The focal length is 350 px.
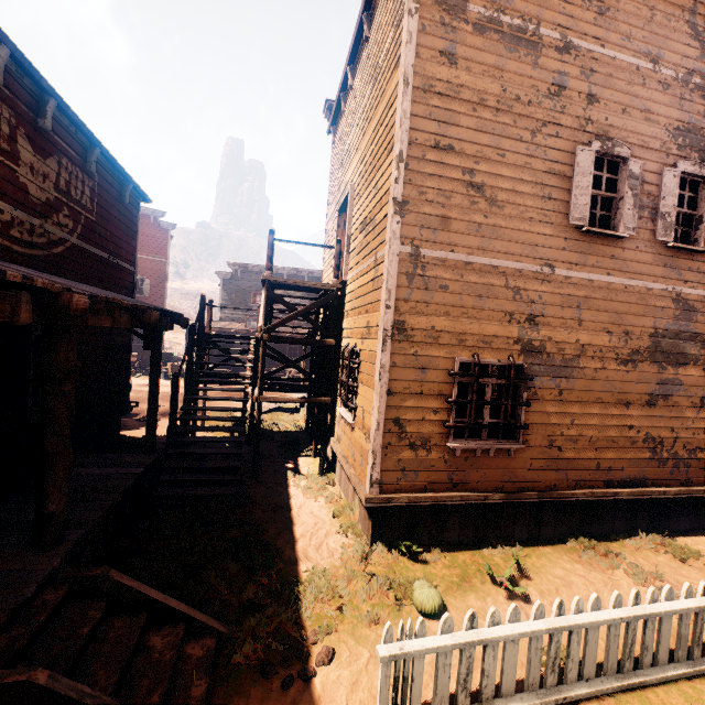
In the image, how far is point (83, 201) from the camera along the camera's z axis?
23.7ft

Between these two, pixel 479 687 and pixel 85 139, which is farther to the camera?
pixel 85 139

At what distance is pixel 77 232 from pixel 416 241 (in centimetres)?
676

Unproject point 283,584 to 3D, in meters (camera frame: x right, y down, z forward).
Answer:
(-0.96, 3.24, 4.93)

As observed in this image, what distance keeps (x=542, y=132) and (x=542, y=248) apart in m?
1.98

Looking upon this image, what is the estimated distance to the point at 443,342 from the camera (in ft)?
19.3

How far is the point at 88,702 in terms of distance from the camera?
2.58 metres

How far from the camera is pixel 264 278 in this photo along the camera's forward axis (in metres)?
8.28

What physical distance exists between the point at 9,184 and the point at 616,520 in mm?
12051

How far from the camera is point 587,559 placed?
595 cm

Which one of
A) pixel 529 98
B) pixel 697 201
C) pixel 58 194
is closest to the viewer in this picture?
pixel 529 98

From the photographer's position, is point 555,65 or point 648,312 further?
point 648,312

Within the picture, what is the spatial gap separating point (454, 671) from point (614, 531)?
525 centimetres

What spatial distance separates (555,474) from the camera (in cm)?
652

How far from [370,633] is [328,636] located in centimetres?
50

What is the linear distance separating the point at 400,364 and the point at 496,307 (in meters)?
1.98

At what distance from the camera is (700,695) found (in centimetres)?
371

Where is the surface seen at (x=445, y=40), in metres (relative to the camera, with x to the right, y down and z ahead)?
(1.49, -5.01, 5.66)

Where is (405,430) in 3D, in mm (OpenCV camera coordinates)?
(879, 1278, 5801)

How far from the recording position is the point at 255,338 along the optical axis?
35.6ft

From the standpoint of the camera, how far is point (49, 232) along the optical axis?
6211 mm

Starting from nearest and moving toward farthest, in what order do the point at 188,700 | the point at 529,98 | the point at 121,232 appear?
the point at 188,700
the point at 529,98
the point at 121,232

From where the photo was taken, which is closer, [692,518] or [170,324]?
[170,324]
